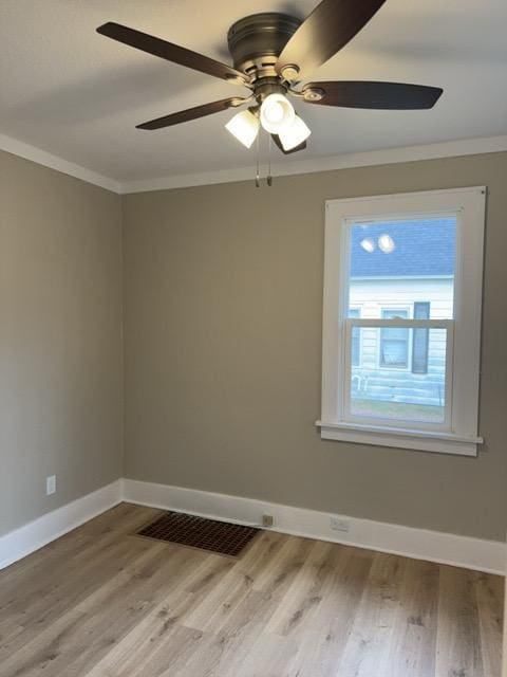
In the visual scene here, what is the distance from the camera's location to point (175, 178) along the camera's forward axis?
3.46 metres

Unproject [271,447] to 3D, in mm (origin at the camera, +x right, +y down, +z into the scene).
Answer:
(125, 741, 3258)

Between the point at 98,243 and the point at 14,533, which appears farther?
the point at 98,243

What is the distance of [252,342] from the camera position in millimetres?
3281

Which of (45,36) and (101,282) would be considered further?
(101,282)

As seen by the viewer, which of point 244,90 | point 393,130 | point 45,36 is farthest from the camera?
point 393,130

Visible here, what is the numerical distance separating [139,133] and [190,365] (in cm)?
158

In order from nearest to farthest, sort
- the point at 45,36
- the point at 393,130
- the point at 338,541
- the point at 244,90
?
the point at 45,36
the point at 244,90
the point at 393,130
the point at 338,541

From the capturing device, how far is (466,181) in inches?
108

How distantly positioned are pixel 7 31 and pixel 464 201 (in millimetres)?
2323

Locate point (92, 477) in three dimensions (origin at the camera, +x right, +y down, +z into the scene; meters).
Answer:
(-1.16, 1.00, 3.46)

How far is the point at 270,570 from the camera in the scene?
2764 mm

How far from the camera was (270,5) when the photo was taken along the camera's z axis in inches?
60.4

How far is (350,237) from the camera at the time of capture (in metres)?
3.05

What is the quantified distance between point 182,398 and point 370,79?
93.2 inches

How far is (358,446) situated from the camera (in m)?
3.03

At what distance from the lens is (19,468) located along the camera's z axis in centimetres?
288

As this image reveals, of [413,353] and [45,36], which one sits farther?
[413,353]

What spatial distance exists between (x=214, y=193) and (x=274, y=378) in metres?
1.35

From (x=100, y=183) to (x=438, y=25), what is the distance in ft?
8.22

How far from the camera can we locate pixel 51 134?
2654mm

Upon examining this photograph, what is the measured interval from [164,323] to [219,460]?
1076 millimetres

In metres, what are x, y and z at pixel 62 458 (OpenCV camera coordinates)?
(-1.27, 0.80, 3.20)
